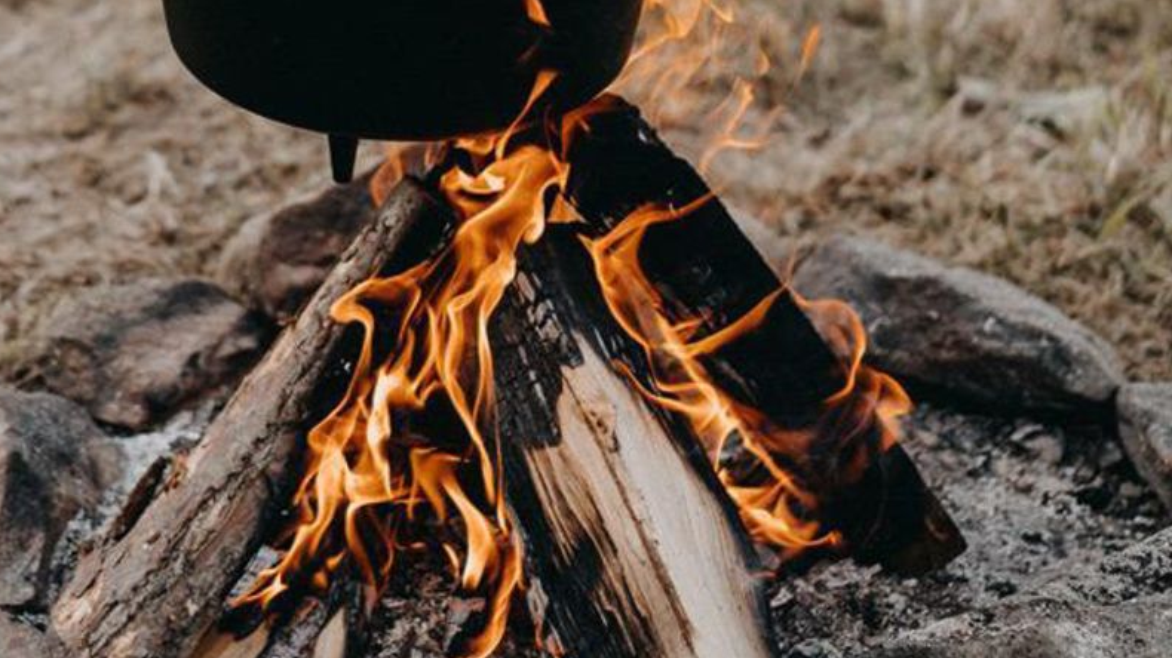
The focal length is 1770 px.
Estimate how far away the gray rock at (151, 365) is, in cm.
280.1
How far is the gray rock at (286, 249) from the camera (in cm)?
288.1
